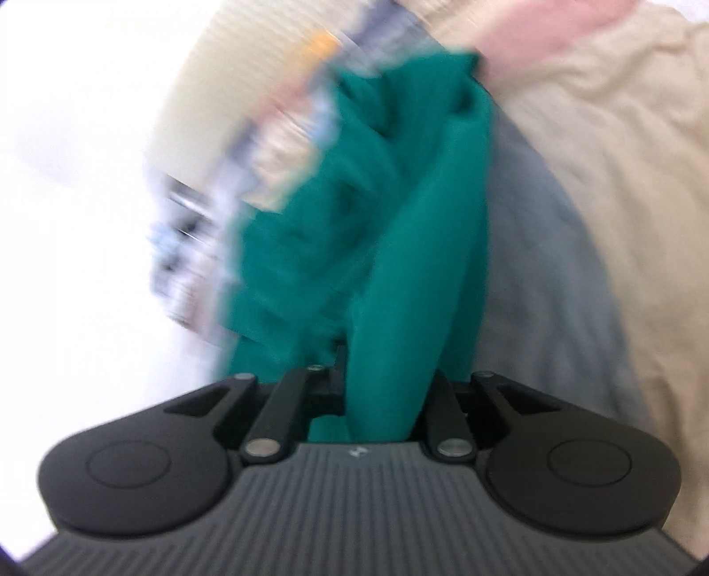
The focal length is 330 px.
The depth of the surface at (620, 200) is 154 millimeters.
The surface at (601, 272) appears at a camera distance of 152 millimeters.
The real-world distance between the surface at (549, 89) and the surface at (199, 126) is approximately 1204 millimeters.
